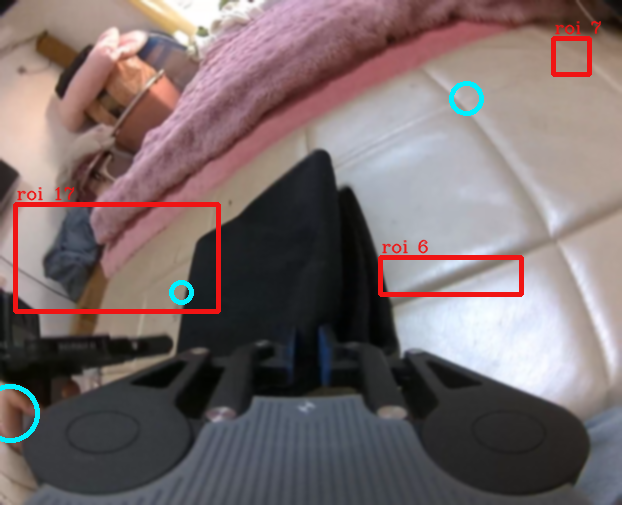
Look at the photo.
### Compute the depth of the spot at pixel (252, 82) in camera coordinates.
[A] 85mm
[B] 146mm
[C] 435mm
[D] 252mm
[C]

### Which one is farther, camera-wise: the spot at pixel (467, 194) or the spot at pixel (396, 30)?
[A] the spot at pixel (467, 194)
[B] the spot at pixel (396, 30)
[B]

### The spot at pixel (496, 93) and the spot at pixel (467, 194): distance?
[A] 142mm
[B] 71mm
[A]

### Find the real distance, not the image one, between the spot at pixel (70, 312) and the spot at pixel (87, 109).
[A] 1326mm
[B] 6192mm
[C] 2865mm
[A]

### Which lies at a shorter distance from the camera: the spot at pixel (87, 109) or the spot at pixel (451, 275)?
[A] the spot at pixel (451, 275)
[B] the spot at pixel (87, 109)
[A]

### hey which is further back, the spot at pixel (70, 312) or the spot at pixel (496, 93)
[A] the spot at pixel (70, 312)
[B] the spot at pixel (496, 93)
[A]

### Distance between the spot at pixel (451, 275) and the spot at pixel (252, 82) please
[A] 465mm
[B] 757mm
[A]

